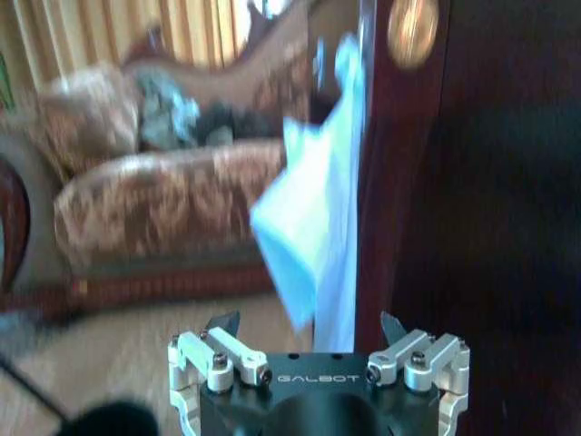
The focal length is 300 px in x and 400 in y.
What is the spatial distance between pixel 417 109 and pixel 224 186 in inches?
31.74

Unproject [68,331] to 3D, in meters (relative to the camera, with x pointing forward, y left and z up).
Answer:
(1.168, 0.896, -0.321)

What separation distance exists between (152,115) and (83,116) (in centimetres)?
48.0

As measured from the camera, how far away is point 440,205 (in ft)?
1.140

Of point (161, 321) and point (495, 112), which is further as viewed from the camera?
point (161, 321)

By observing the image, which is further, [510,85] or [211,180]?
[211,180]

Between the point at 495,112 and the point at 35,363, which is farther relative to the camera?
the point at 35,363

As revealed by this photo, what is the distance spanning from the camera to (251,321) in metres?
1.158

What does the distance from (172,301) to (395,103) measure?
1170 millimetres

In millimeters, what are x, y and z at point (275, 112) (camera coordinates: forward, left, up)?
(1565, 94, 442)

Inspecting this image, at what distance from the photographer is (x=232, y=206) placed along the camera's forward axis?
3.319 feet

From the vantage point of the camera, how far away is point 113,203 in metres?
0.977

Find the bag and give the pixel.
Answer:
[313,219]

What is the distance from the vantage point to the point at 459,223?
357 mm

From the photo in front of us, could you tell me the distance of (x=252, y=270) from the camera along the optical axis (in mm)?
1167

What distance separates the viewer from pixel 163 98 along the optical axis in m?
1.575

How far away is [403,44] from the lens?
259 millimetres

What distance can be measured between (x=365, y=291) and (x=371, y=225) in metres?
0.068
